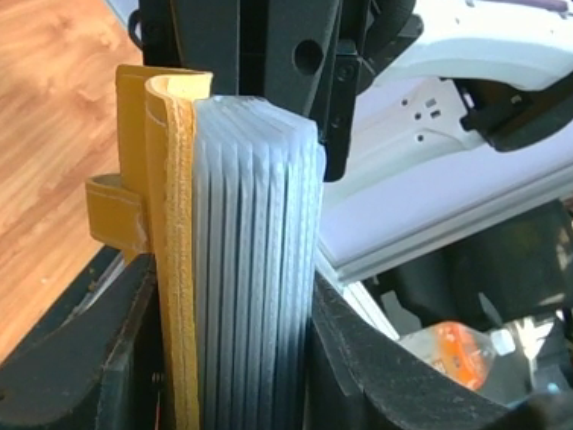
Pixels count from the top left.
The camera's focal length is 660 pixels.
Query: what's the real distance the point at (x=29, y=66) to the point at (x=383, y=155)
Measure in mm. Roughly is fine.
Result: 363 millimetres
Query: Is distance camera to the point at (x=436, y=266) smaller than 1000 millimetres? Yes or no?
Result: no
Query: how much behind the point at (x=187, y=56) is the point at (x=566, y=260)
Measure in mm. Roughly is fine.
Result: 2548 millimetres
Query: Quick one: depth of the point at (x=383, y=155) (mm)? Roughly is fine.
Result: 556 millimetres
Query: How far from the camera would you say the point at (x=250, y=116) is (mm)? Roughly is fine.
Result: 106 millimetres
Query: Find out if the point at (x=29, y=66) is farther than 1400 millimetres from the camera
Yes or no?
Result: no
